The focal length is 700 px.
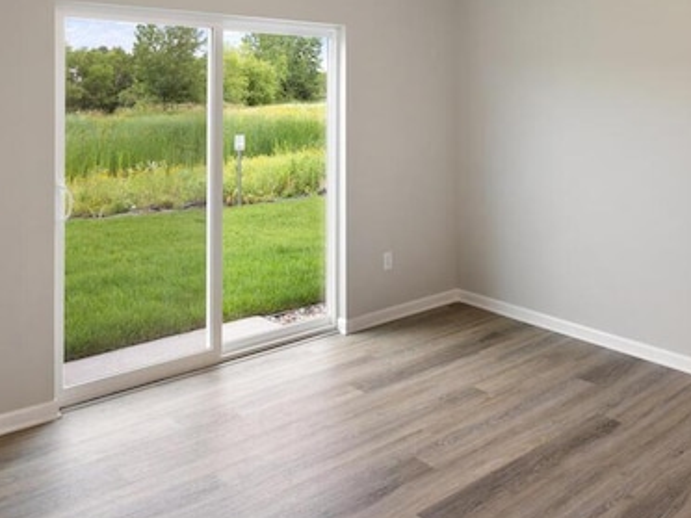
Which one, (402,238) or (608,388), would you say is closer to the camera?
(608,388)

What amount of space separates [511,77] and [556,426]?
237 centimetres

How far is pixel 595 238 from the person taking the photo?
420 centimetres

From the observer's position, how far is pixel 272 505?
266cm

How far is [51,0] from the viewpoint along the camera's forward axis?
10.3 feet

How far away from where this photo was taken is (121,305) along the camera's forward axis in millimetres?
3701

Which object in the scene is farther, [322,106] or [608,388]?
[322,106]

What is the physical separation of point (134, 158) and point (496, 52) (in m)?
2.49

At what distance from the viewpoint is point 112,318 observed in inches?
145

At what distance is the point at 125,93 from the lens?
11.6 ft

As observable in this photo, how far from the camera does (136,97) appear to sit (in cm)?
358

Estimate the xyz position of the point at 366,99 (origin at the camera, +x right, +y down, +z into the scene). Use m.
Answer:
(0.14, -1.03, 4.46)

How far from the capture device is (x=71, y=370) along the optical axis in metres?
3.60

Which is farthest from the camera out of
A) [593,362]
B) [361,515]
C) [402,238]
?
[402,238]

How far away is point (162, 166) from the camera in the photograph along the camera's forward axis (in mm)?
3703

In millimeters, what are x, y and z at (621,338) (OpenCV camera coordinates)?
(1646, 472, 4151)

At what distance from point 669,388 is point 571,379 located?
492 mm

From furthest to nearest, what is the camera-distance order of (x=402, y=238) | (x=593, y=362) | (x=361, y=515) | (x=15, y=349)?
(x=402, y=238) > (x=593, y=362) > (x=15, y=349) > (x=361, y=515)

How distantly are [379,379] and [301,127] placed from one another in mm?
1617

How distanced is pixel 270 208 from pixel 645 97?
2.25 m

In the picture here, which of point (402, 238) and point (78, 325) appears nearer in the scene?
point (78, 325)

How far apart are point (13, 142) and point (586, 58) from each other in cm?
314

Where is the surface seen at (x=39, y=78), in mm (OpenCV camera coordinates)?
(-1381, -820, 3181)
